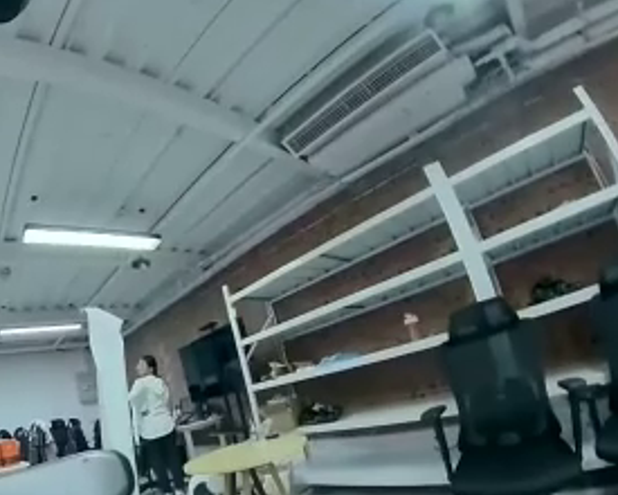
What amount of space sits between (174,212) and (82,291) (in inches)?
69.89

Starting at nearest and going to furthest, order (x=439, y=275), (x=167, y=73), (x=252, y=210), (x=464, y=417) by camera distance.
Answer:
(x=464, y=417), (x=167, y=73), (x=439, y=275), (x=252, y=210)

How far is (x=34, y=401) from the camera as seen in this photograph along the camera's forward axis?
340.4 cm

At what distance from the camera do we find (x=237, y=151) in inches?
90.11

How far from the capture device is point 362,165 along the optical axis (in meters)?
2.685

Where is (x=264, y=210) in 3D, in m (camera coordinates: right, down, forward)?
(-0.416, -0.360, 3.315)

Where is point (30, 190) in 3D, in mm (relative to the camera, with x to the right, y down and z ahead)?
(-1818, -513, 1863)

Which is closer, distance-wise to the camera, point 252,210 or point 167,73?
point 167,73

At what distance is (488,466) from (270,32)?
219.6 centimetres

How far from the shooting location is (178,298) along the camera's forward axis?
391.2 centimetres

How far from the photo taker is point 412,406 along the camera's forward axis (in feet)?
6.968

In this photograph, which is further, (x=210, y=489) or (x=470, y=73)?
(x=470, y=73)

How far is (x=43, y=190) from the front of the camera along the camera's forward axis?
1.939 m

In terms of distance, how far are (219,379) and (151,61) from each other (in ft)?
8.370

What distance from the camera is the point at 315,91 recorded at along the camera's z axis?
89.20 inches

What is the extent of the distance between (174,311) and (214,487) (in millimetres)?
2657

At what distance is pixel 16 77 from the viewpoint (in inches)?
44.99

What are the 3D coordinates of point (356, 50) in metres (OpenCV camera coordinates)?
(0.298, -1.099, 1.936)

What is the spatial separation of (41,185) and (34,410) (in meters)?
3.686

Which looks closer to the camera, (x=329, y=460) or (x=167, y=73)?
(x=167, y=73)

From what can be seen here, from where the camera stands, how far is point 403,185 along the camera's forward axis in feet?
8.546

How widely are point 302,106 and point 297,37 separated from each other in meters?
0.540

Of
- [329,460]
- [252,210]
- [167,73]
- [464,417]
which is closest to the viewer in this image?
[464,417]
